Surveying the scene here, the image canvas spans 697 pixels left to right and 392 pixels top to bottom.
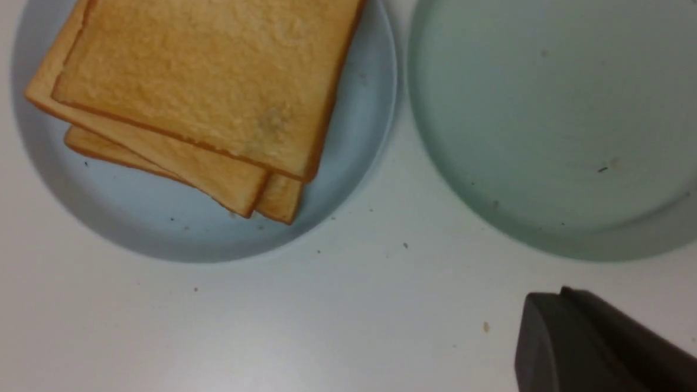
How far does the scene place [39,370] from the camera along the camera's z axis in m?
0.267

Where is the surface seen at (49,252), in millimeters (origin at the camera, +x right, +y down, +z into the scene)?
(-152, 29, 272)

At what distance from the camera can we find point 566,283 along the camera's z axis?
0.885 ft

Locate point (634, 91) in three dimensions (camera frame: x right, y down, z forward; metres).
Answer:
(0.148, -0.054, 0.277)

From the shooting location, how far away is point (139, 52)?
229 millimetres

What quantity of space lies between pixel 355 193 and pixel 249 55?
0.084 metres

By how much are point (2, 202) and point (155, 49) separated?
0.124m

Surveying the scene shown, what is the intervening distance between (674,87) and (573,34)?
0.192 ft

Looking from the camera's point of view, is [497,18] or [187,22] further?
[497,18]

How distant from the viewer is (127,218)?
0.267 meters

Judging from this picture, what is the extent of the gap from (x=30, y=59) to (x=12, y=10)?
1.73 inches

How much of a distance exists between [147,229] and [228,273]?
45 millimetres

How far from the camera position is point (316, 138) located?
0.731ft

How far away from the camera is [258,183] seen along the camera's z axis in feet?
0.778

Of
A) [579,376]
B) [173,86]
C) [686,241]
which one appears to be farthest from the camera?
[686,241]

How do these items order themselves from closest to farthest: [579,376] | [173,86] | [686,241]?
1. [579,376]
2. [173,86]
3. [686,241]

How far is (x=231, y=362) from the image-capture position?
26.7cm

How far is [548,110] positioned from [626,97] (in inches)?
1.61

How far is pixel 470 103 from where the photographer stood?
0.276 meters

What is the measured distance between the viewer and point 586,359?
0.300ft

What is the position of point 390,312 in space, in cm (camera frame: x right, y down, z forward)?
(2.1, 5.9, 26.9)

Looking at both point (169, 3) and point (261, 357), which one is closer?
point (169, 3)

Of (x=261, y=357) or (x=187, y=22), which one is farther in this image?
(x=261, y=357)
